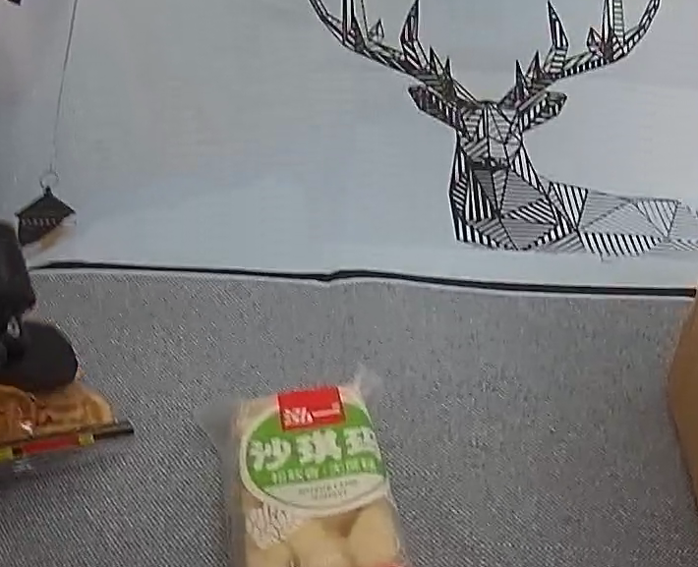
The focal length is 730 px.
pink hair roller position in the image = No pink hair roller in view.
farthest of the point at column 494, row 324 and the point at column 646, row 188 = The point at column 646, row 188.
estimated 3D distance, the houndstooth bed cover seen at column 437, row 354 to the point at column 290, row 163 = Not found.
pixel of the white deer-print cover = column 454, row 88
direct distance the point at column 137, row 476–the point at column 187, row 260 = 10.7 centimeters.
